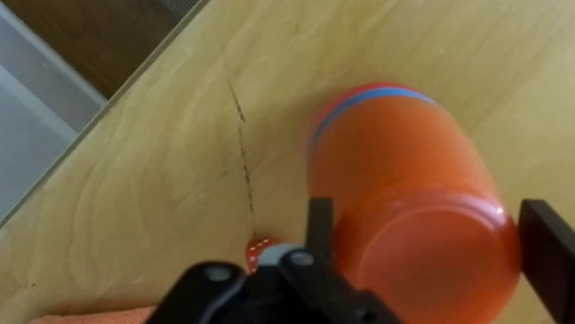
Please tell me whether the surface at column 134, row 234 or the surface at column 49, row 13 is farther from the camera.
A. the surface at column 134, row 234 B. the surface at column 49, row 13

B

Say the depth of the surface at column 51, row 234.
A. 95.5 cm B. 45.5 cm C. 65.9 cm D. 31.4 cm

D

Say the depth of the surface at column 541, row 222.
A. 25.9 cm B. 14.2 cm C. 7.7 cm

B

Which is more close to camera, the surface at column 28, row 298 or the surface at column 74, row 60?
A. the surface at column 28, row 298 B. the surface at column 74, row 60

A

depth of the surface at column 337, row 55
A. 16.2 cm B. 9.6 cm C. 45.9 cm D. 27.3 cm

D

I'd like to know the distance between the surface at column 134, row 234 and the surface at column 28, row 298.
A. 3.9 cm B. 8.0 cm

B

